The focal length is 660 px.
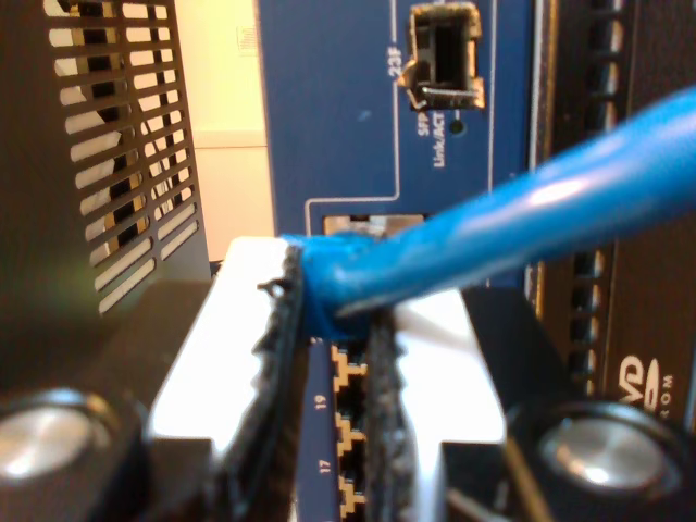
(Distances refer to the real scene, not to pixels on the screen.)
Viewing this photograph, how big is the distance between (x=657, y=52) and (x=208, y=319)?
74mm

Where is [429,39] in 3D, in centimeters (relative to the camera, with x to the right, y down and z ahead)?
(1.2, -3.6, 10.9)

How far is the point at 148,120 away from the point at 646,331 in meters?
0.39

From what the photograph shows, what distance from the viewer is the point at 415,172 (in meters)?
0.12

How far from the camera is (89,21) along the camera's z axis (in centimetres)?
36.1

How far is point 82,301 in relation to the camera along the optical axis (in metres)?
0.36

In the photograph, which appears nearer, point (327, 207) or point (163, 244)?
point (327, 207)

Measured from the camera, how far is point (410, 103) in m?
0.11

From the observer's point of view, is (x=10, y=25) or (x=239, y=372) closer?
(x=239, y=372)

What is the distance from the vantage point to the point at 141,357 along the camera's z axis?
0.252ft

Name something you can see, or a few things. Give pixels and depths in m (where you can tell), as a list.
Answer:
- blue switch (348, 98): 0.113 m
- cable (522, 223)

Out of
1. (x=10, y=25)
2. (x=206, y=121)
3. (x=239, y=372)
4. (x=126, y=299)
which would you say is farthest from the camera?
(x=206, y=121)

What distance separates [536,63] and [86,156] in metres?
0.31

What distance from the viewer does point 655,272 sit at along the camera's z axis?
0.11 meters

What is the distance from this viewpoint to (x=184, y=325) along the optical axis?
3.28 inches

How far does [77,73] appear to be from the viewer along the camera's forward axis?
34.8 cm

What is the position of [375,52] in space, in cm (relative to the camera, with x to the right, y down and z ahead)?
(0.3, -3.4, 11.1)

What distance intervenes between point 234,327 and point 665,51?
2.86 inches
